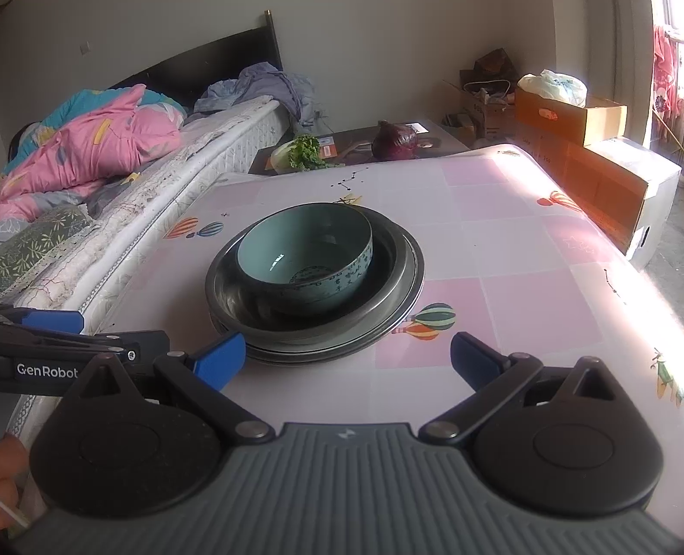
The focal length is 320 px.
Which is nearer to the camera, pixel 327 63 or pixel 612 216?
pixel 612 216

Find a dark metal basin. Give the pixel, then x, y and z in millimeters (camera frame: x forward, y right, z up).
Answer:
(314,330), at (212, -18, -35)

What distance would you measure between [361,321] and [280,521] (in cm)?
17.9

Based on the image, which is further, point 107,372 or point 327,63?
point 327,63

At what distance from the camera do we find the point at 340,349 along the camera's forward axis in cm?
21.3

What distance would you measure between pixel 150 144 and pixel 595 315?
1.021 meters

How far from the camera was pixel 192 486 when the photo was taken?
40 millimetres

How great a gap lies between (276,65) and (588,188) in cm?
168.0

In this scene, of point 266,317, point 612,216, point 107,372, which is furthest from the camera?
point 612,216

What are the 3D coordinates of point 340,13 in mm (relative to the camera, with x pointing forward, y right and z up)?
(1351, -14, 1458)

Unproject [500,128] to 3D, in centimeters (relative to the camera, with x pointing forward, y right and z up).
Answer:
(136.8, 79.9, 74.2)

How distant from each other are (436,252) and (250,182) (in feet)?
1.294

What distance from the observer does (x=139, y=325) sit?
1.053 feet

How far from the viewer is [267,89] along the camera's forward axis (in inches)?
52.26

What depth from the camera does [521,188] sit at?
410 millimetres

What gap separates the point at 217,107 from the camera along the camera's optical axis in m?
1.236

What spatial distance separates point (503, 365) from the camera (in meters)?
0.087

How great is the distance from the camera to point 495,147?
564 millimetres

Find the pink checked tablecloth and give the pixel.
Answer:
(493, 254)
